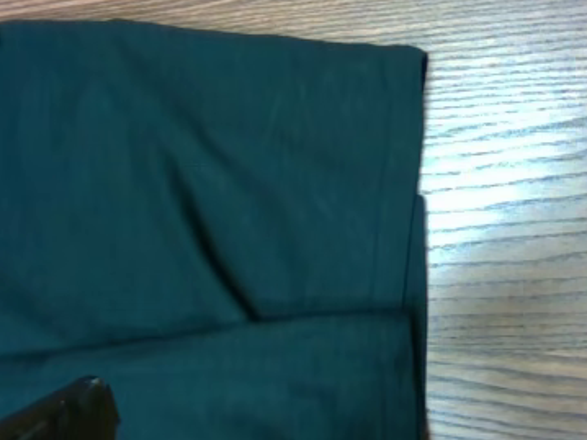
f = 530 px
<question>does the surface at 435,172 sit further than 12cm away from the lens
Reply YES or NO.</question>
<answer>YES</answer>
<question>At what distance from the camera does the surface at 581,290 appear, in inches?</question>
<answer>9.9</answer>
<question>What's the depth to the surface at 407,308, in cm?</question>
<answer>28.1</answer>
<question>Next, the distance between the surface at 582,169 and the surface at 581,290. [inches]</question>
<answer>2.4</answer>
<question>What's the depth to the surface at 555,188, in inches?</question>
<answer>10.1</answer>
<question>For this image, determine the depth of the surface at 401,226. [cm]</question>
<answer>28.3</answer>
